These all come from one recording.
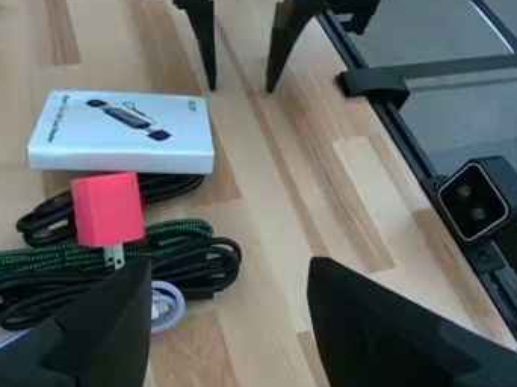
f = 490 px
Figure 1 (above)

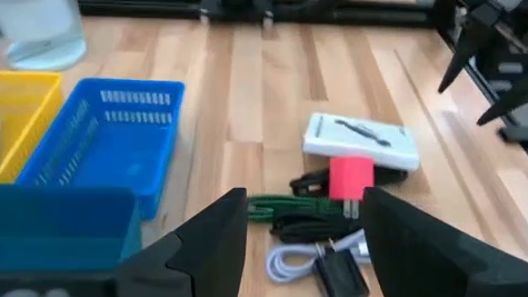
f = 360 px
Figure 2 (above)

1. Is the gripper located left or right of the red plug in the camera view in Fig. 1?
Right
